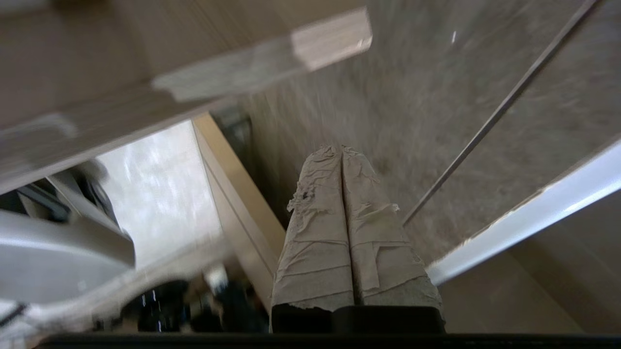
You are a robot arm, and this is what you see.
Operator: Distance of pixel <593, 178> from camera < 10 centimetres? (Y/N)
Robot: N.
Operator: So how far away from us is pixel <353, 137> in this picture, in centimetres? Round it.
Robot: Somewhere near 41 centimetres.
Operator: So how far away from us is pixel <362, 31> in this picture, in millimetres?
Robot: About 186 millimetres from the camera.
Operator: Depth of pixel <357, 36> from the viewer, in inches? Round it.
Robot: Somewhere near 7 inches.
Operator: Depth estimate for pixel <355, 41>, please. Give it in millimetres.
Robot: It's roughly 188 millimetres from the lens.
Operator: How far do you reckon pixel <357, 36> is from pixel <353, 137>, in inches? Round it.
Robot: My estimate is 9 inches.
